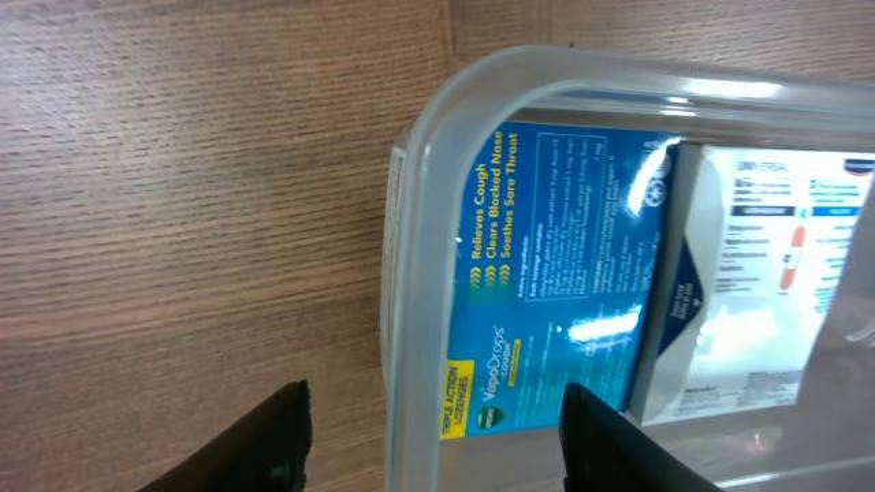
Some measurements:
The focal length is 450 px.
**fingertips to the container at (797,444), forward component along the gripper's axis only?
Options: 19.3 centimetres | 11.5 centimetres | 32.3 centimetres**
11.5 centimetres

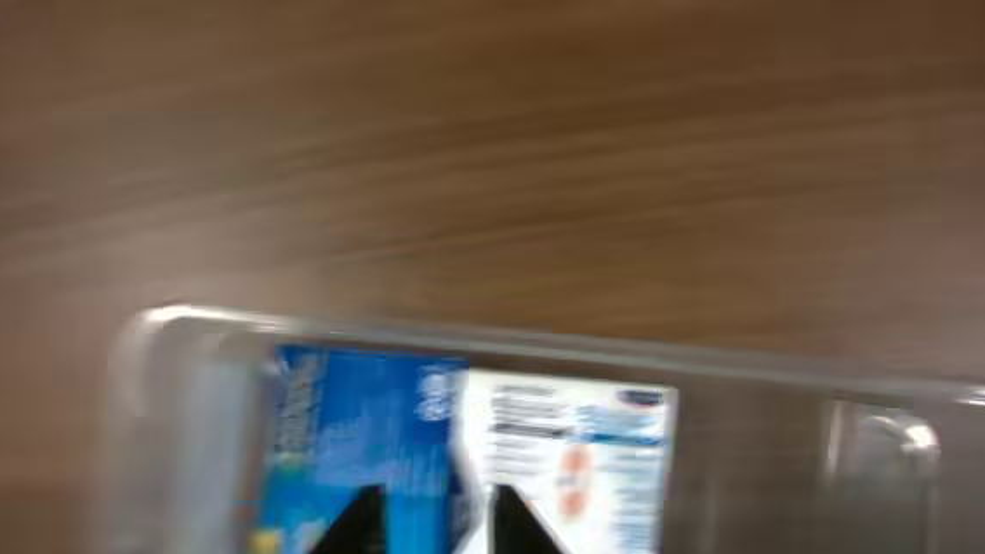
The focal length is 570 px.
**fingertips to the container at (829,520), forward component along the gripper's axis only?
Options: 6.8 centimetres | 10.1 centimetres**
10.1 centimetres

